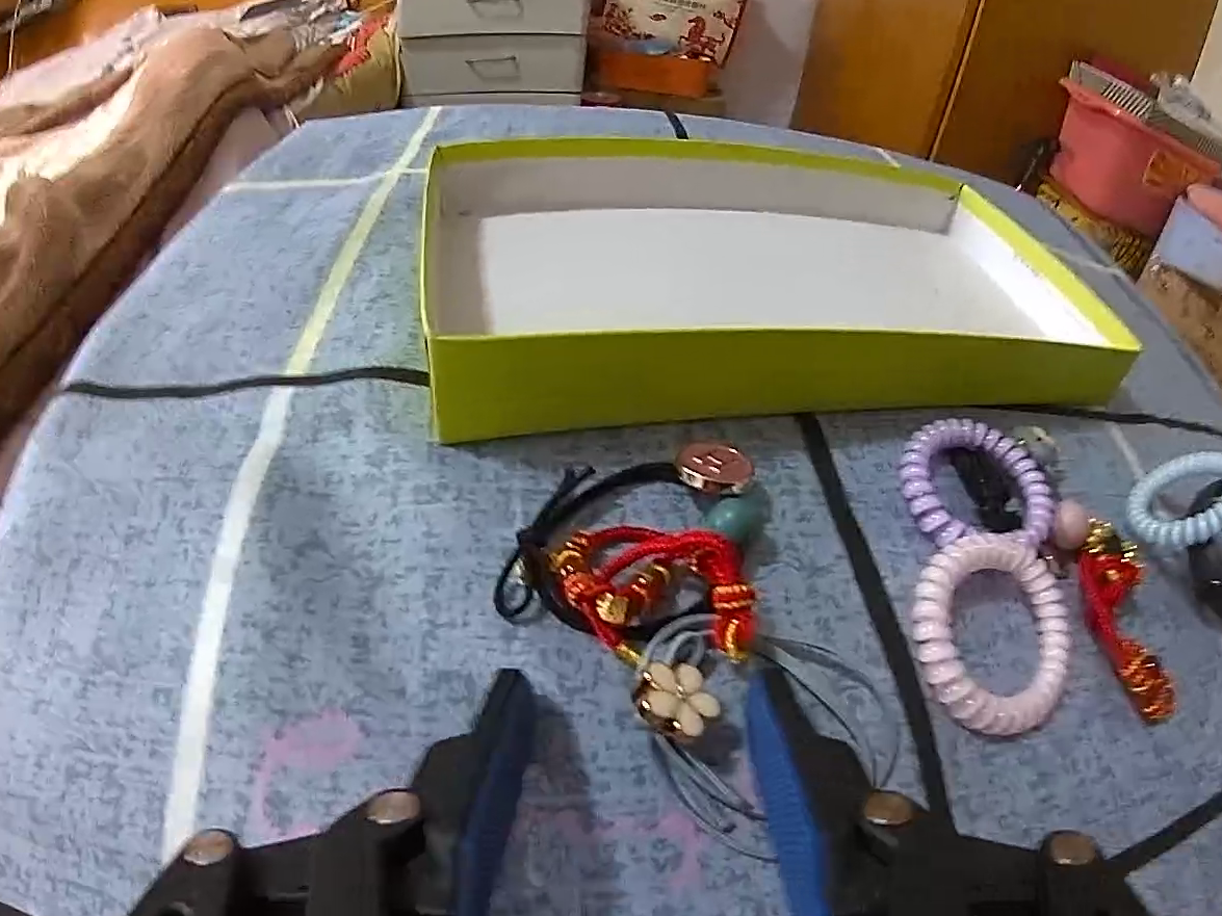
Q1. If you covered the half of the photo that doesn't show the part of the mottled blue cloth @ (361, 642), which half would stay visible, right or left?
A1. left

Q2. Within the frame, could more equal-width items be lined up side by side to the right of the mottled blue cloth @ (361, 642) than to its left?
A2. yes

